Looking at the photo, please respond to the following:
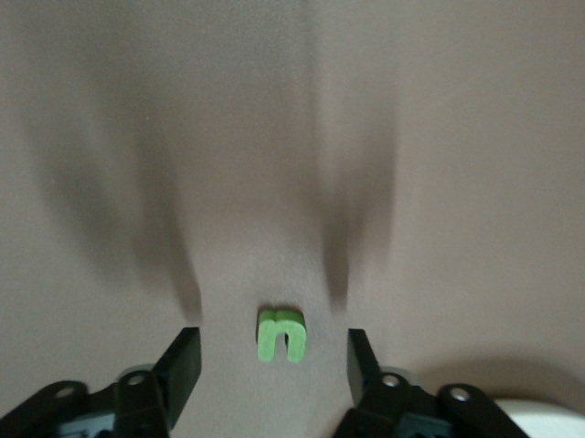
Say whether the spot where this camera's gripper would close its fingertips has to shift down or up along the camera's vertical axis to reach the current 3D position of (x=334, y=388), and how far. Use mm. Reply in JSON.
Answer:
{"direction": "down", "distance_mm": 28}

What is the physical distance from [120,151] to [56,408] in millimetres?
92

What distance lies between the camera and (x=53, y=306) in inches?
6.40

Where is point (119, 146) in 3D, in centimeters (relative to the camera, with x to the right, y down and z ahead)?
(-7.1, -3.1, 14.1)

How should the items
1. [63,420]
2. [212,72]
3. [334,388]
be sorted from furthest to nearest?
[334,388] > [212,72] > [63,420]

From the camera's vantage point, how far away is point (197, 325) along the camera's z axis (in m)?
0.17

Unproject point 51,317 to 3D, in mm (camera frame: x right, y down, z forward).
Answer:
(-114, 44, 164)

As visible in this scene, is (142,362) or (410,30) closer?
(410,30)

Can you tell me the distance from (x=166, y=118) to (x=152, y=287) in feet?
0.25

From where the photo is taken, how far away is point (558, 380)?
20.2cm

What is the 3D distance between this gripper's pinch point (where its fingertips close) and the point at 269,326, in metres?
0.01

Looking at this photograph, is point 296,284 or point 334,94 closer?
point 334,94

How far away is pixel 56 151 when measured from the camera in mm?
140

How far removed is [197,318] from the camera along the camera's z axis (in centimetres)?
17.1

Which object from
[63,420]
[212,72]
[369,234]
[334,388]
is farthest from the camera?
[334,388]

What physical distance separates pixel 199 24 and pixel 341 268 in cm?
11.7

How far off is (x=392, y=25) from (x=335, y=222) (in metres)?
0.08

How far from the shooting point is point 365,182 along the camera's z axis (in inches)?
6.08

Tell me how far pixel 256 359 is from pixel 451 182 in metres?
0.13

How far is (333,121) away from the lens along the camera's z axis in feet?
0.47

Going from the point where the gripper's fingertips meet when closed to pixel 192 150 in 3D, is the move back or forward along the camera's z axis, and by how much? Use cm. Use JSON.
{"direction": "back", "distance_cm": 2.0}

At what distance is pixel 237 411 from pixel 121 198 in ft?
0.42

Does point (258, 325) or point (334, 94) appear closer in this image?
point (334, 94)

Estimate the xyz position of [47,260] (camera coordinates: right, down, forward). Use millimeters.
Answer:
(-109, 17, 155)

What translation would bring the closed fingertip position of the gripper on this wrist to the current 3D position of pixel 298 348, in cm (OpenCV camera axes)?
(1.2, -0.1, 0.9)

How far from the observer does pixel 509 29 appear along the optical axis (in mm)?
138

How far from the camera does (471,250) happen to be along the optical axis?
6.68 inches
